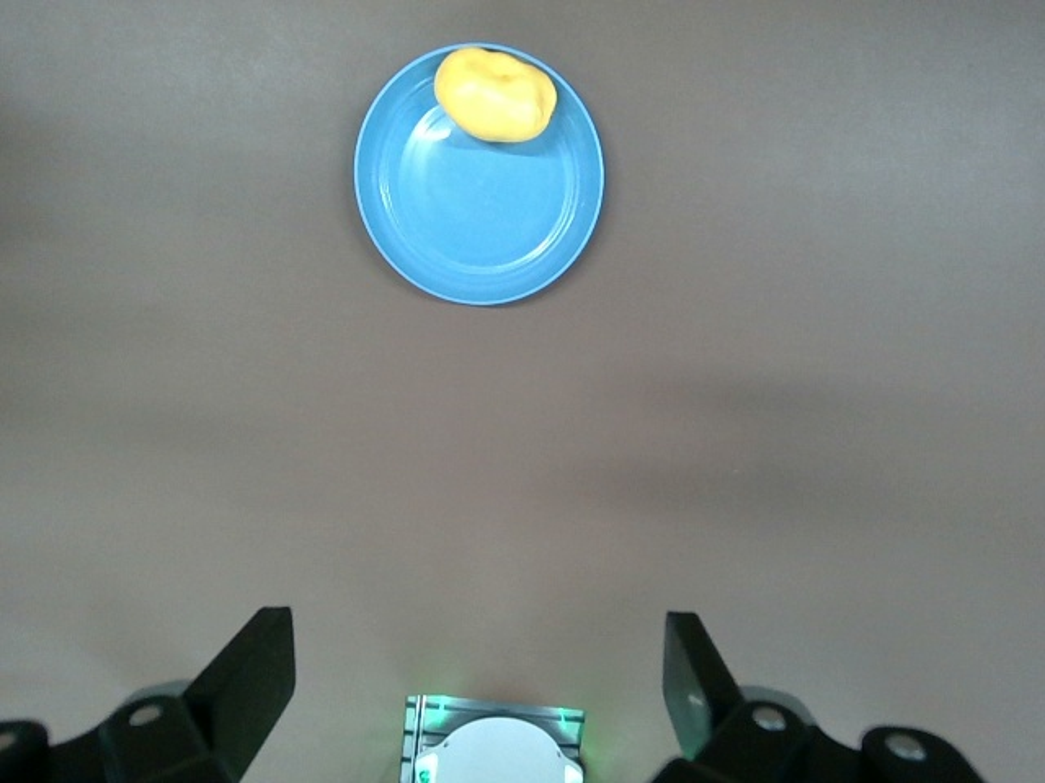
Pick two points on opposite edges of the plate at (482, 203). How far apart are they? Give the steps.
True size ~ 20.1 cm
Edge pixels: (353, 174), (603, 174)
Size in pixels = 603 - 353 = 250 px
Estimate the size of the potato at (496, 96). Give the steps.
True size ~ 8.9 cm
Edge pixels: (438, 72), (551, 120)
Size in pixels = sqrt((551 - 438)**2 + (120 - 72)**2) = 123 px
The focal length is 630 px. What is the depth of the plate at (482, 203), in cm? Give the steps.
Depth = focal length * true size / size in pixels = 630 * 20.1 / 250 = 50.7 cm
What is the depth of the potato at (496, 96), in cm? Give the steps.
Depth = focal length * true size / size in pixels = 630 * 8.9 / 123 = 45.6 cm
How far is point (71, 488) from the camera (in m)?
0.606
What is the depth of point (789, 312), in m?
0.561
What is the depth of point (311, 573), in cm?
63.6
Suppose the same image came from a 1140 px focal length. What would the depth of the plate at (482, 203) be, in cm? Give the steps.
Depth = focal length * true size / size in pixels = 1140 * 20.1 / 250 = 91.7 cm
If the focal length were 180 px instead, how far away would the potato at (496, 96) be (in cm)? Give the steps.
Depth = focal length * true size / size in pixels = 180 * 8.9 / 123 = 13.0 cm
